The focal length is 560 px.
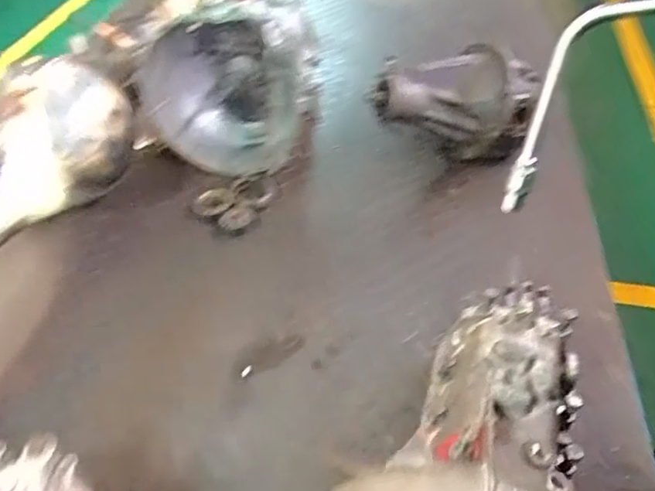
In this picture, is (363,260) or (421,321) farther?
(363,260)

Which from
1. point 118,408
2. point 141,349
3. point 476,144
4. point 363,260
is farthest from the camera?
point 476,144

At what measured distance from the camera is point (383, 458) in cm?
62.3

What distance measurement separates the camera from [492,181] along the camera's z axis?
0.914 metres

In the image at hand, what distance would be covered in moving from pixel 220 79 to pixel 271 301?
443 mm

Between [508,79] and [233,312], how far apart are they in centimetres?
55.7

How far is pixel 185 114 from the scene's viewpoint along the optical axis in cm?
98.0

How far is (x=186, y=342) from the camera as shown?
746 millimetres

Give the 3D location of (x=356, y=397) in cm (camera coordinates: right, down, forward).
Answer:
(3.5, 18.5, 67.9)

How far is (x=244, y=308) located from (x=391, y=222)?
0.912ft

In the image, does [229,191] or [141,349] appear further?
[229,191]

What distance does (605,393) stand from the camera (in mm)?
663

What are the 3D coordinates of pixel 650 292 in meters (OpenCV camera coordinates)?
(0.891, 0.130, 1.556)

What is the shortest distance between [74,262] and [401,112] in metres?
0.539

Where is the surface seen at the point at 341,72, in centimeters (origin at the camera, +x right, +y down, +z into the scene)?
(3.1, -38.7, 124.8)

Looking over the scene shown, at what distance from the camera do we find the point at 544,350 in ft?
1.638

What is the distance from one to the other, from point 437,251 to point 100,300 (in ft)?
1.622

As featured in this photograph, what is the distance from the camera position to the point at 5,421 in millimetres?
622

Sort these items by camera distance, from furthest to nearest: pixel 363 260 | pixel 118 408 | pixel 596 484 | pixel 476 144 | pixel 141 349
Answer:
pixel 476 144 > pixel 363 260 > pixel 141 349 > pixel 118 408 > pixel 596 484

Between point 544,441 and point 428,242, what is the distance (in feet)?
1.489

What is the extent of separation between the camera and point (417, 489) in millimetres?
359

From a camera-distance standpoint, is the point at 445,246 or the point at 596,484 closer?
the point at 596,484

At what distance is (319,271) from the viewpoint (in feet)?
2.663
